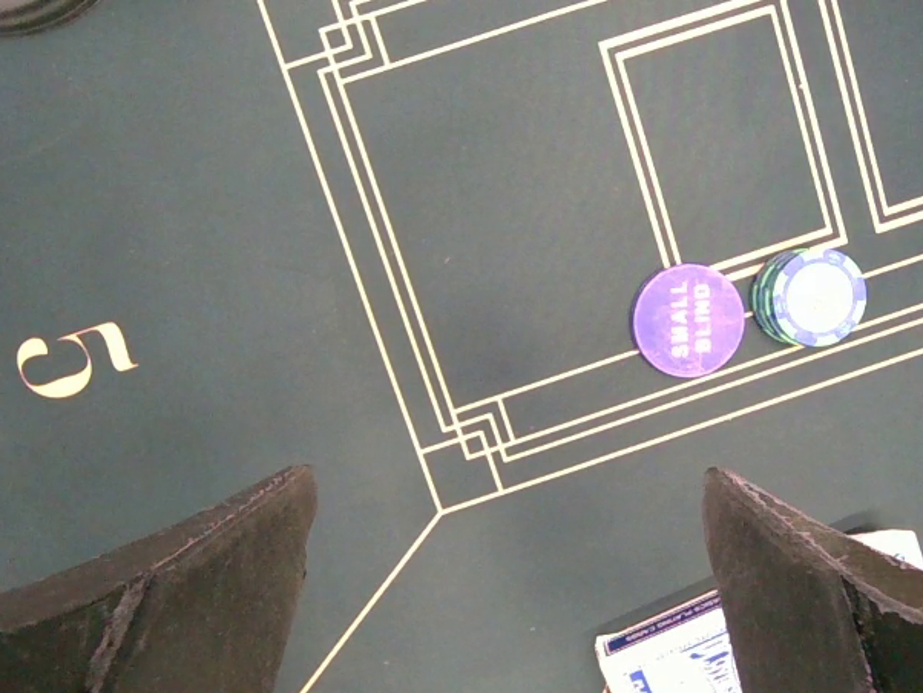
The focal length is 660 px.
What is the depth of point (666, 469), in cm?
28.6
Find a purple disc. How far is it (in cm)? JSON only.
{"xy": [689, 310], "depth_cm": 27.4}
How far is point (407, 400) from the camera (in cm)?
27.5
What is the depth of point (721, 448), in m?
0.287
